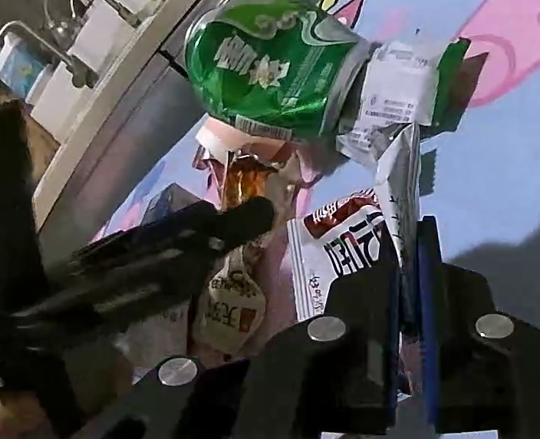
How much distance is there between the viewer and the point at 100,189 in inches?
37.59

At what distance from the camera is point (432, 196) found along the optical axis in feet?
0.612

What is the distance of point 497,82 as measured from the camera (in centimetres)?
17.9

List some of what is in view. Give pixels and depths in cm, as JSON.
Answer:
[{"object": "red-white wrapper", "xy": [358, 242], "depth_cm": 14.2}]

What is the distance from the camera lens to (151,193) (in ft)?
1.981

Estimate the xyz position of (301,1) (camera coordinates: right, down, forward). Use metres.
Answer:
(0.016, -0.133, 0.270)

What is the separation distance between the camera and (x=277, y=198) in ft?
0.933

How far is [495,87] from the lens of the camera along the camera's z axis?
0.179m

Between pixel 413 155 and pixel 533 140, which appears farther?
pixel 533 140

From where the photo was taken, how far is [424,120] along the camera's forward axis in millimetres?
196

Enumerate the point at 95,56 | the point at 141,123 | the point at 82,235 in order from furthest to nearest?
the point at 95,56 → the point at 82,235 → the point at 141,123

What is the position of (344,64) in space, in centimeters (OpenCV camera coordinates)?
(3.7, -7.8, 22.8)

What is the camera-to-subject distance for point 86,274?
0.184m

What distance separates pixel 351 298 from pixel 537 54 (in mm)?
141

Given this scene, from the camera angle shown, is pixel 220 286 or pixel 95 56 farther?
pixel 95 56

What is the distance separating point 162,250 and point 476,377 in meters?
0.136

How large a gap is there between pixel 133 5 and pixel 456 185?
4.089 ft

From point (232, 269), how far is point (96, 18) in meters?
1.231
